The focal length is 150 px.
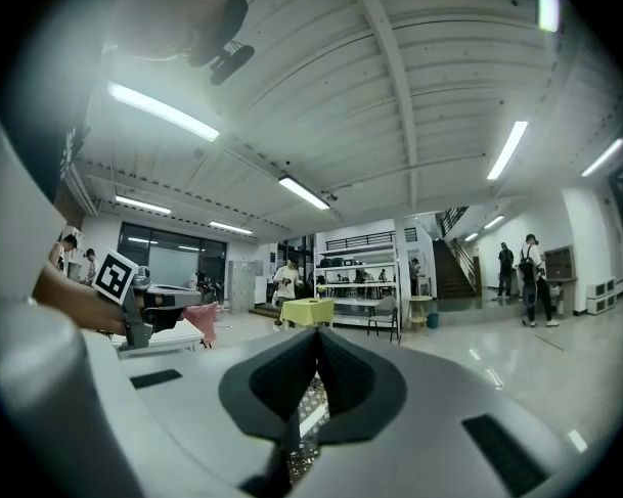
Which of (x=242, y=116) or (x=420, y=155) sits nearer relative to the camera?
(x=242, y=116)

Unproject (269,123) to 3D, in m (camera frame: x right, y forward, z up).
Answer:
(-0.485, 1.449, 1.424)

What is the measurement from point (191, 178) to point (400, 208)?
430.5 centimetres

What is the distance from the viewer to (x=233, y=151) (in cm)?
161.9

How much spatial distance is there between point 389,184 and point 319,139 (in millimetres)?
1640

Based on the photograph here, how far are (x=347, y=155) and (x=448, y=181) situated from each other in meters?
2.104

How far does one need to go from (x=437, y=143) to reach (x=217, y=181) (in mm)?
3492

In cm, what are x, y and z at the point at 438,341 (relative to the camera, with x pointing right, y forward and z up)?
(205.8, 182.9, -150.1)

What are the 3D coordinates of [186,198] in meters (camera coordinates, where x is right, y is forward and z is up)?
(-2.607, 2.669, 1.053)

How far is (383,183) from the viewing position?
2585 millimetres

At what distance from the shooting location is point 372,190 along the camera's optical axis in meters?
2.839

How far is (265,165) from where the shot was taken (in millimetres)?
2026

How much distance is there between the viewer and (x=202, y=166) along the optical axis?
196.1cm

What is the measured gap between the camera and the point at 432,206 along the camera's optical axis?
2.834m

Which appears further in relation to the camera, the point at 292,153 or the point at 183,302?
the point at 292,153

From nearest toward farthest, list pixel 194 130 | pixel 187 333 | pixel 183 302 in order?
pixel 183 302, pixel 187 333, pixel 194 130

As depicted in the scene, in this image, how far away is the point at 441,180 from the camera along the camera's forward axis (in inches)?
87.19

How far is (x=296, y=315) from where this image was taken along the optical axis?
2435 millimetres

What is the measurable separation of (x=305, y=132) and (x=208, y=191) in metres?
2.251

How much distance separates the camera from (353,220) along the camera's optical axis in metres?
3.996

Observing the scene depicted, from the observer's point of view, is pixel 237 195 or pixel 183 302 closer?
pixel 183 302

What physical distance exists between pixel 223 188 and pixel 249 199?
0.616m

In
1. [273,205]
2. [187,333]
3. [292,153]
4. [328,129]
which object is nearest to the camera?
[187,333]
